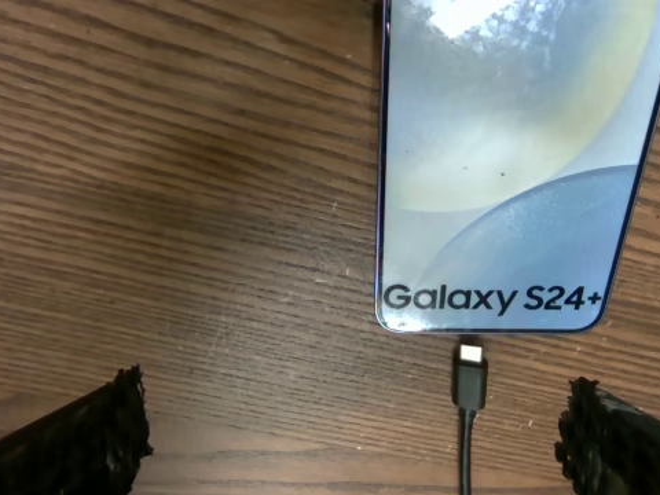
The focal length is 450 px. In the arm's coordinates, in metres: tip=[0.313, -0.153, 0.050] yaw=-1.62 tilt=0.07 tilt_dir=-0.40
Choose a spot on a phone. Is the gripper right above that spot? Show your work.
Phone: at (523, 80)
Going straight down, the gripper lands at: (354, 281)
Error right in the picture: about 0.044 m
Error up in the picture: about 0.064 m
Picture right, in the arm's axes = (cos(yaw), sin(yaw)) = (cos(-1.62), sin(-1.62)) = (-0.049, -0.999)
Picture up, in the arm's axes = (-sin(yaw), cos(yaw)) = (0.999, -0.049)
Move = error right * picture right + error up * picture up = 0.044 * (-0.049, -0.999) + 0.064 * (0.999, -0.049) = (0.062, -0.047) m
Goal = tip + move = (0.313, -0.153) + (0.062, -0.047) = (0.375, -0.200) m
Distance to move = sqrt(0.062^2 + (-0.047)^2) = 0.078 m
Lined up (within 0.02 m)? 0.078 >= 0.02, so no
